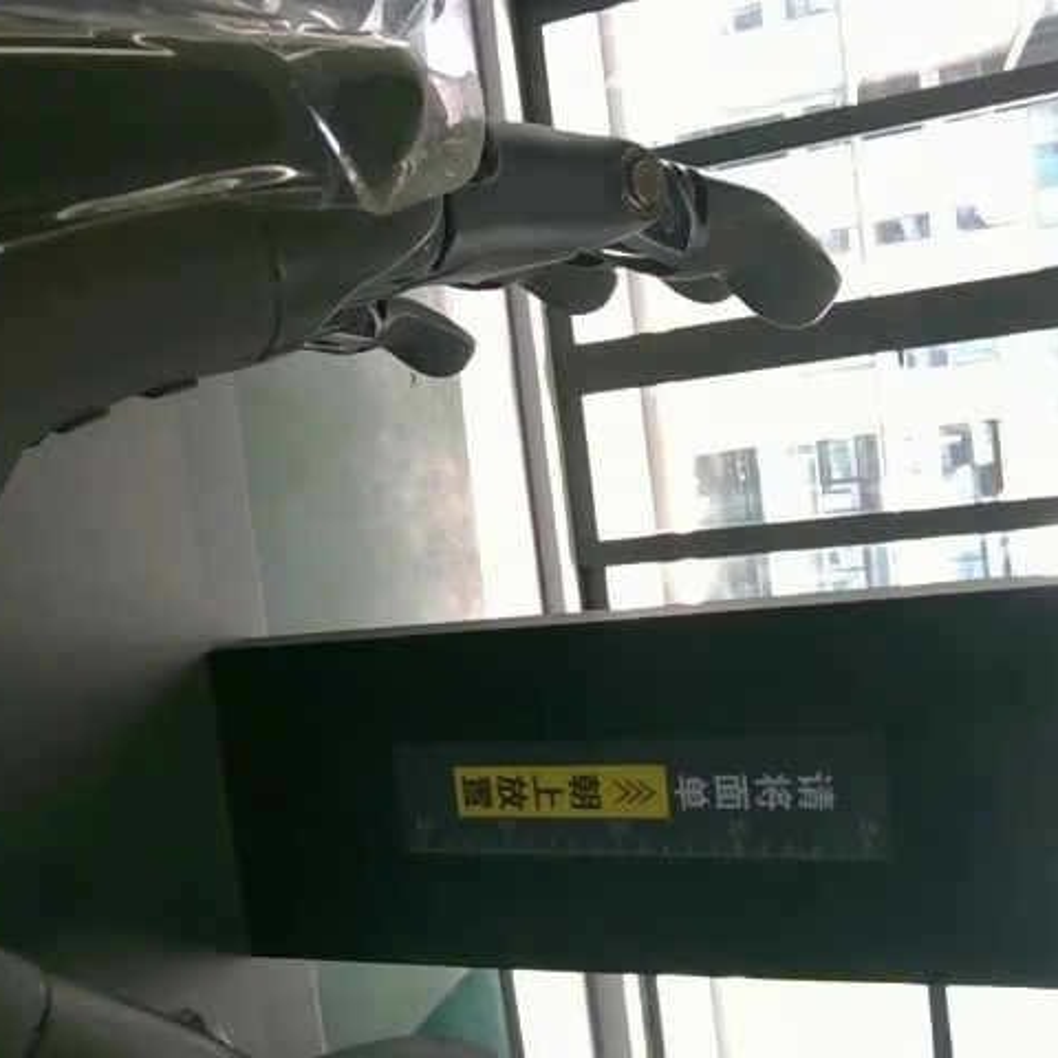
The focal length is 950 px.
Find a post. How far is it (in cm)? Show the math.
Position in the image: (644, 796)
Endpoints: (865, 598), (865, 977)
Size in pixels = 977 − 598 = 379 px
True size ≈ 13.0 cm
Depth = focal length × true size / size in pixels = 950 × 13.0 / 379 = 32.6 cm
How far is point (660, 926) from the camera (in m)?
0.344
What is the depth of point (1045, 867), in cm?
30.0
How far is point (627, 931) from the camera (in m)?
0.348
